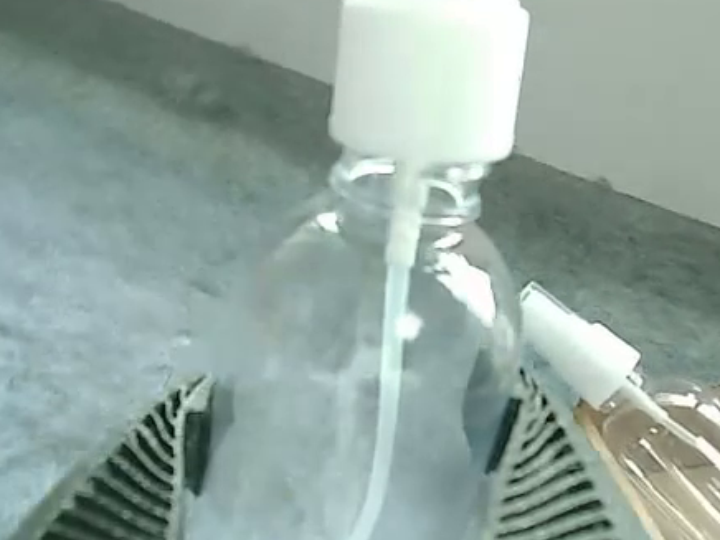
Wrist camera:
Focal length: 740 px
> Which is the more distant of the surface at (189, 286) and the surface at (517, 521)?
The surface at (189, 286).
> Determine whether the surface at (126, 88) is located at a distance greater than 70 cm from the camera.
No.
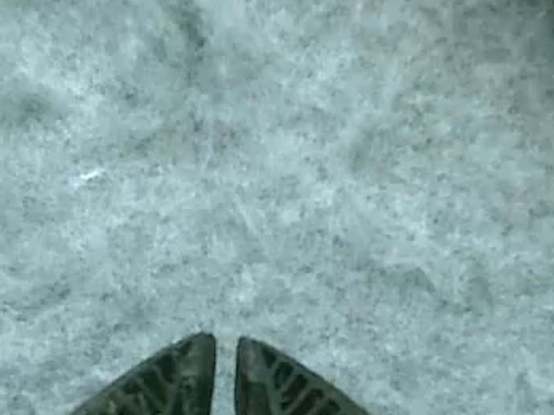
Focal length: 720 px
> Which is the more distant of the surface at (511, 130) and the surface at (254, 351)?
The surface at (511, 130).
> Determine whether the surface at (201, 110) is located at a distance greater than 29 cm from the camera.
No.
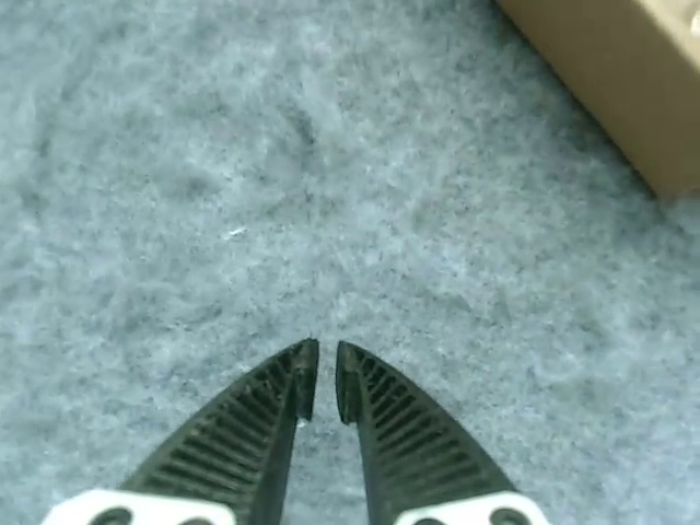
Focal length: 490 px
> Which is the more distant of the surface at (41, 161) and the plain tan box seen at (618, 86)?
The surface at (41, 161).
> Determine whether the surface at (58, 364) is located at a distance greater than 9 cm from the camera.
Yes.
